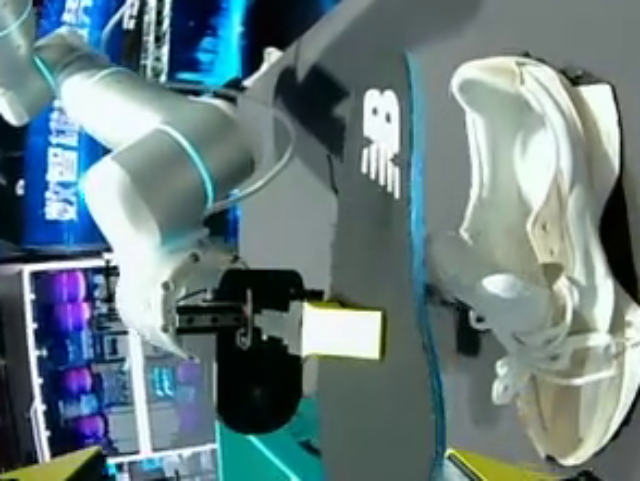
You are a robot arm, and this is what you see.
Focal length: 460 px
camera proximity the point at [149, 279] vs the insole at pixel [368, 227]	insole at pixel [368, 227]
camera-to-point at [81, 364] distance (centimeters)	537.7
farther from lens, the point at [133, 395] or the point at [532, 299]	point at [133, 395]
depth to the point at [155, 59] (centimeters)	222.6
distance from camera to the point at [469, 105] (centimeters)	29.2
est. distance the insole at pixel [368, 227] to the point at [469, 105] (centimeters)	13.6
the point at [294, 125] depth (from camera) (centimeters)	76.0
